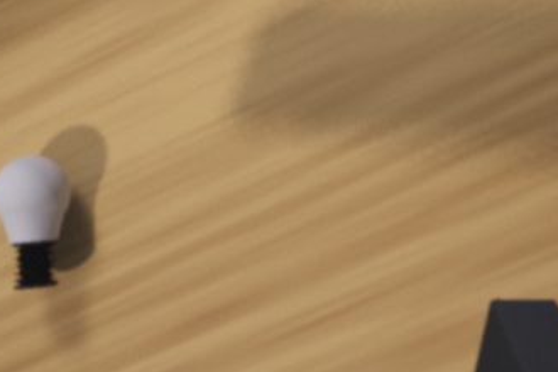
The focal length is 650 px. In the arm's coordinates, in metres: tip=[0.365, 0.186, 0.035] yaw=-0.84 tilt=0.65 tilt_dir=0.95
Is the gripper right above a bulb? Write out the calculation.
Bulb: pixel (32, 215)
Where the gripper would land if lowered straight down: (260, 298)
Offset right in the image ≈ -0.056 m
Offset up in the image ≈ 0.021 m
Image right, in the arm's axes = (cos(yaw), sin(yaw)) = (cos(-0.84), sin(-0.84)) = (0.667, -0.745)
Image up, in the arm's axes = (-sin(yaw), cos(yaw)) = (0.745, 0.667)
Move = offset right × image right + offset up × image up = -0.056 × (0.667, -0.745) + 0.021 × (0.745, 0.667) = (-0.022, 0.056) m
Target = tip + move = (0.365, 0.186) + (-0.022, 0.056) = (0.343, 0.242) m
Distance to move = √((-0.022)² + 0.056²) = 0.060 m
Lined up (within 0.02 m)? 0.060 ≥ 0.02, so no
